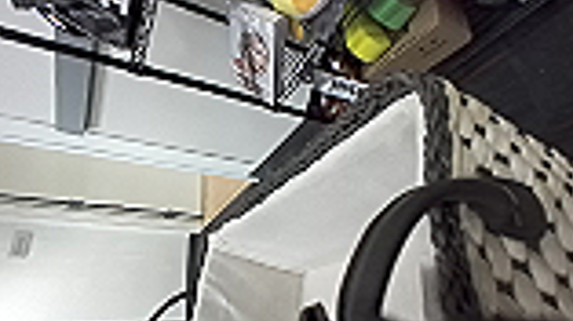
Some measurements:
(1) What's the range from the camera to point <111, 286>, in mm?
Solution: Roughly 2691 mm from the viewpoint.
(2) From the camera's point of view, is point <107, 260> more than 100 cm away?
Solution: Yes
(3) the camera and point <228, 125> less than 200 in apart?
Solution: Yes
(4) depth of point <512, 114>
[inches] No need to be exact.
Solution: Close to 37 in.
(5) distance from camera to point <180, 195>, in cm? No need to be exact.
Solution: Close to 304 cm.
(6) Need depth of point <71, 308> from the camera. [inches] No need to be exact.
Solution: Roughly 99 in from the viewpoint.
